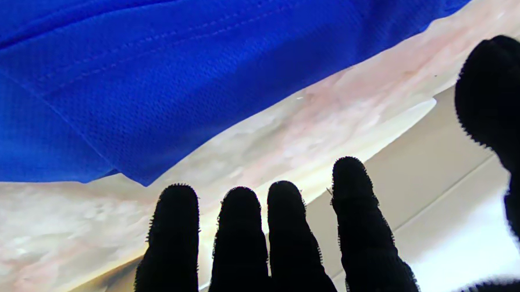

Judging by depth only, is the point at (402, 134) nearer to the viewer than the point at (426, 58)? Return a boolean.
false

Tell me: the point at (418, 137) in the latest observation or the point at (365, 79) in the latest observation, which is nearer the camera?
the point at (365, 79) in the latest observation

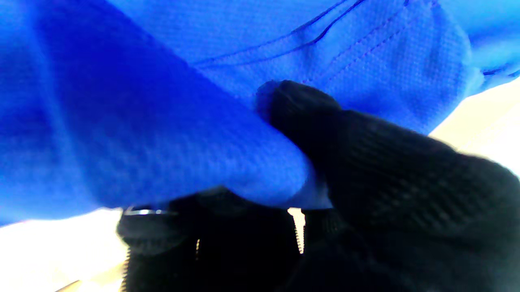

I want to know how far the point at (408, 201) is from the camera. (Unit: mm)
52 mm

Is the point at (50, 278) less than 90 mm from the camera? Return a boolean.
false

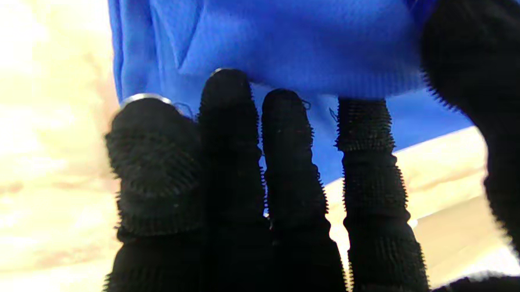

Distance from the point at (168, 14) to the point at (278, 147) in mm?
62 mm

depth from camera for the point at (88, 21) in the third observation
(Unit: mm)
125 mm

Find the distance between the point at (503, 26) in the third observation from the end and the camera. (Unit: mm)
224 mm

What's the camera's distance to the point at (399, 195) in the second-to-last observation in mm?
52 mm

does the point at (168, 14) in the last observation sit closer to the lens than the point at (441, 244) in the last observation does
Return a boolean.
true

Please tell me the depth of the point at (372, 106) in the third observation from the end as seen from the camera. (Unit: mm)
252 mm

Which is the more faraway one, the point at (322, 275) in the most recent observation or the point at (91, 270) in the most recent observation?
the point at (91, 270) in the most recent observation

